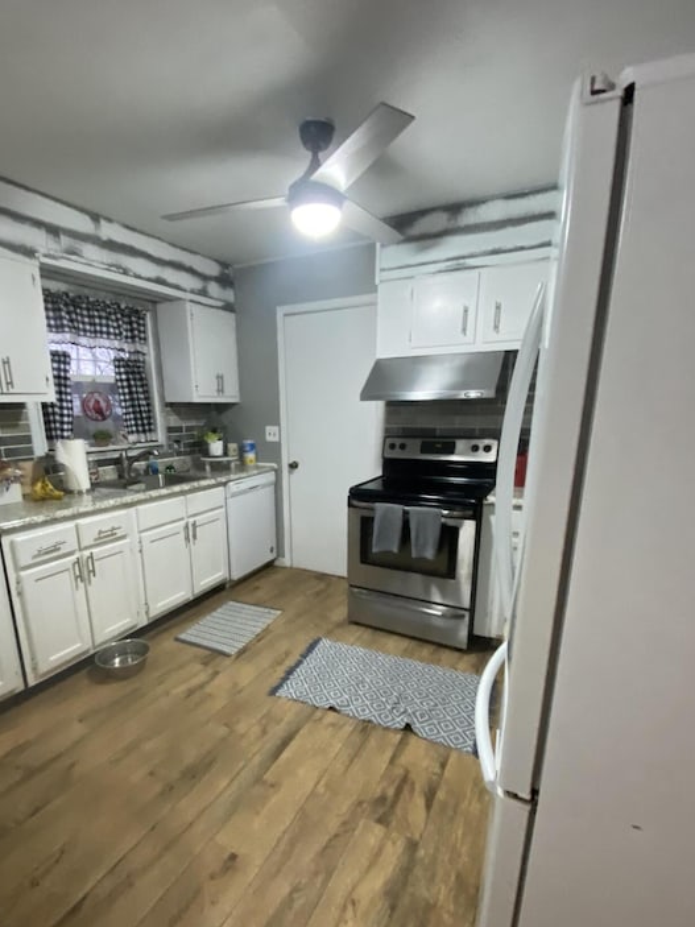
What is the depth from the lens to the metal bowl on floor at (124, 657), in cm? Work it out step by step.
Edges: (92, 667), (149, 651)
True size across the line of sight ≈ 33.6 cm
Apparent size = sqrt((149 - 92)^2 + (667 - 651)^2) = 59 px
Focal length ≈ 470 px
Distance = focal length * true size / apparent size = 470 * 33.6 / 59 = 267.7 cm
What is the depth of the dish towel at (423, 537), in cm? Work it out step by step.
Edges: (425, 508), (425, 560)
True size across the line of sight ≈ 29.0 cm
Apparent size = 560 - 508 = 52 px
Distance = focal length * true size / apparent size = 470 * 29.0 / 52 = 262.1 cm
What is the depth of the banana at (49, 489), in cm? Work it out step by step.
Edges: (29, 493), (63, 491)
True size across the line of sight ≈ 19.7 cm
Apparent size = sqrt((63 - 29)^2 + (493 - 491)^2) = 34 px
Distance = focal length * true size / apparent size = 470 * 19.7 / 34 = 272.3 cm
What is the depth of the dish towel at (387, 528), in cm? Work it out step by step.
Edges: (389, 504), (385, 553)
True size across the line of sight ≈ 28.7 cm
Apparent size = sqrt((389 - 385)^2 + (553 - 504)^2) = 49 px
Distance = focal length * true size / apparent size = 470 * 28.7 / 49 = 275.3 cm
